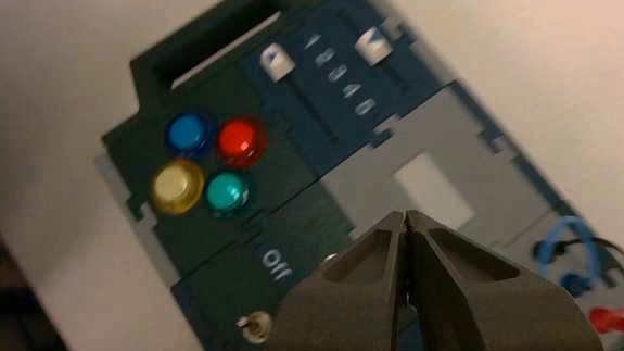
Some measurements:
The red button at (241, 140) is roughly 2.8 cm across.
